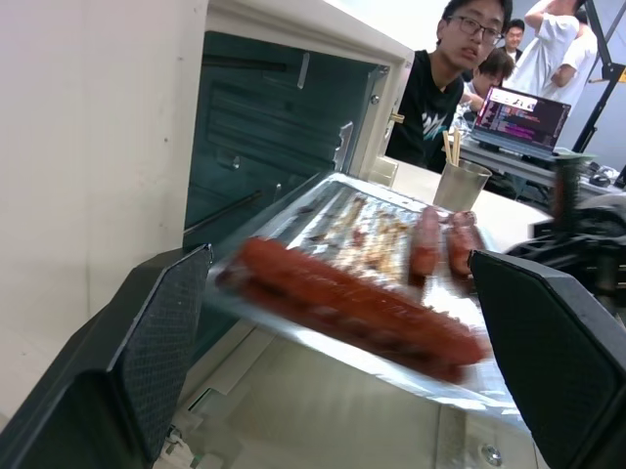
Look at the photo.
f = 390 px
Now find how far pixel x=366, y=363 is from pixel x=284, y=321.
[A] 0.07 m [B] 0.04 m [C] 0.15 m
Answer: [B] 0.04 m
Check if pixel x=83, y=82 is closer to camera than pixel x=312, y=45.
[A] No [B] Yes
Answer: [B] Yes
Pixel x=284, y=321 is it farther from camera than pixel x=206, y=262?
[A] No [B] Yes
Answer: [B] Yes
Which object, pixel x=239, y=305 or pixel x=401, y=451, has more distance to the camera?
[A] pixel x=401, y=451 [B] pixel x=239, y=305
Answer: [A] pixel x=401, y=451
Can you tell if pixel x=366, y=363 is more than 0.098 m away from the camera?
[A] Yes [B] No
Answer: [A] Yes
What's the length of the vector from pixel x=239, y=305 to pixel x=83, y=82?
[A] 0.19 m [B] 0.09 m [C] 0.85 m [D] 0.40 m
Answer: [B] 0.09 m
